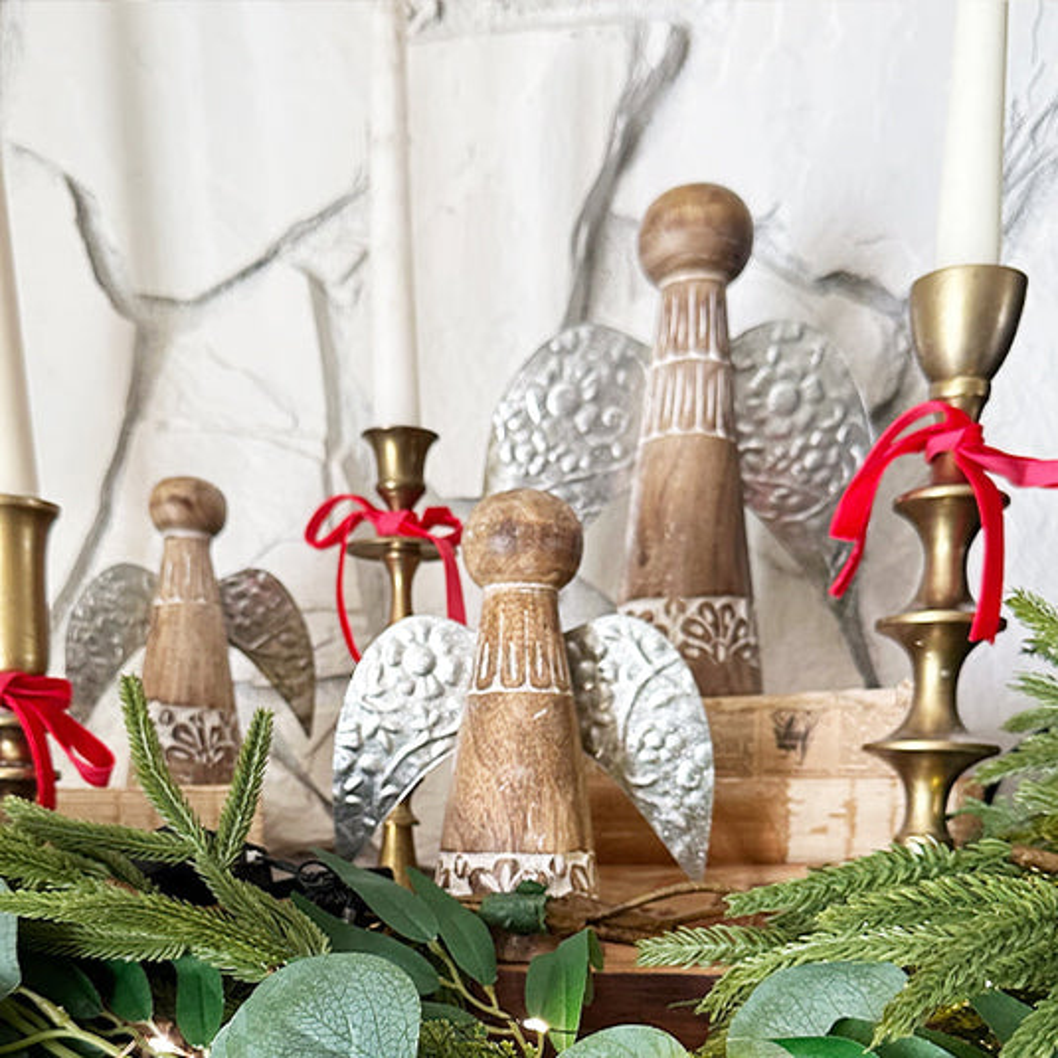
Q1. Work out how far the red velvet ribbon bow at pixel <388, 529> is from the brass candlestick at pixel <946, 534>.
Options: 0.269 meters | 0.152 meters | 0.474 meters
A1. 0.269 meters

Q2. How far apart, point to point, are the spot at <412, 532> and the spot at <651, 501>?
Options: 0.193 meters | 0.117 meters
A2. 0.117 meters

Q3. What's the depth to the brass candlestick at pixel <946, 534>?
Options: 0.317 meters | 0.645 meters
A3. 0.645 meters

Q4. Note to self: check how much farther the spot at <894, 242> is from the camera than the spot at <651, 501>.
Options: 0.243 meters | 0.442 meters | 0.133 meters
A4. 0.133 meters

